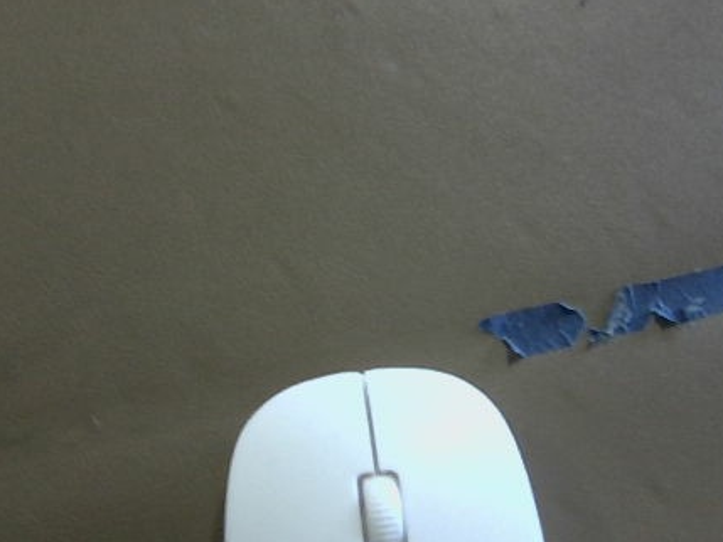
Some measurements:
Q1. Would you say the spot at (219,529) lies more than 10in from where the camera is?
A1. No

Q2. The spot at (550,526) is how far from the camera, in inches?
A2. 6in

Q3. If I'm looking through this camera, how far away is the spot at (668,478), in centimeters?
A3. 16cm

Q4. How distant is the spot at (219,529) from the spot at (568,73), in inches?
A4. 5in

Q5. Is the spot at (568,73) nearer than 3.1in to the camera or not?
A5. No

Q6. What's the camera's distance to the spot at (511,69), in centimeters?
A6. 17cm

